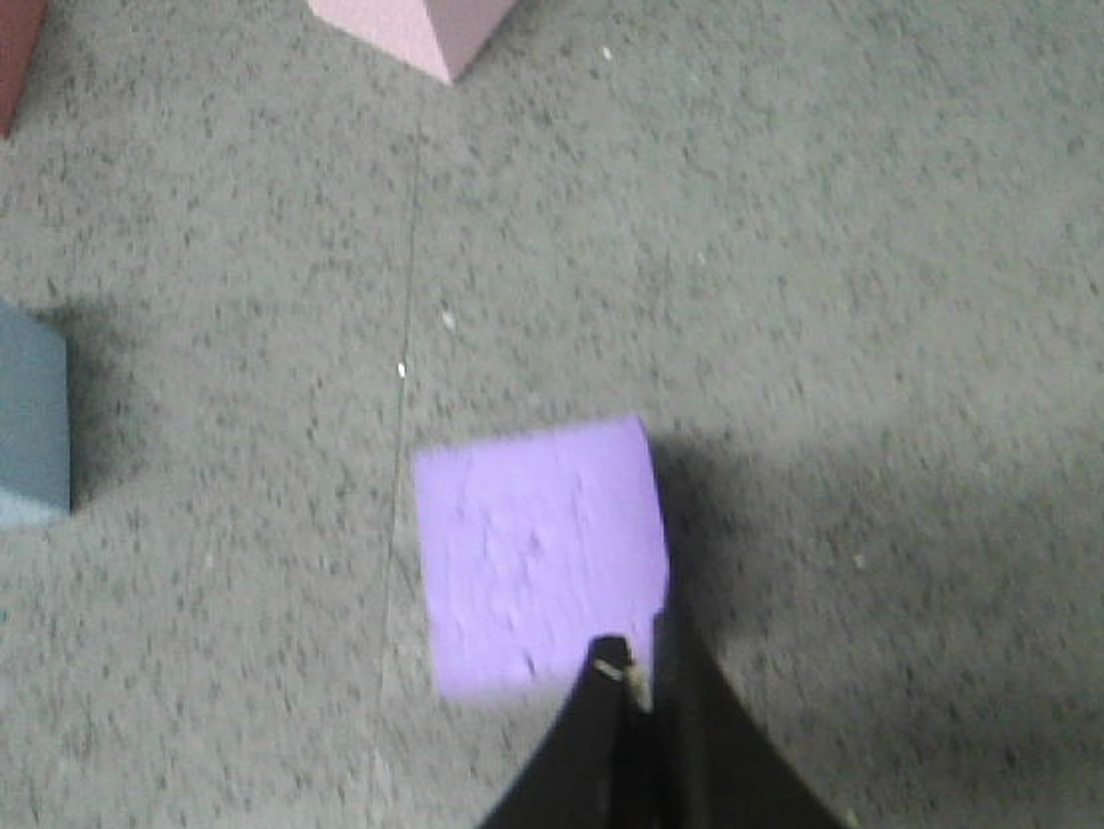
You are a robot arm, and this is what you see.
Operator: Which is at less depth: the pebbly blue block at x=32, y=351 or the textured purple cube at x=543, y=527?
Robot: Closer: the textured purple cube
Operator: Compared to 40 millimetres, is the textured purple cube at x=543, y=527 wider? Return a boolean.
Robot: true
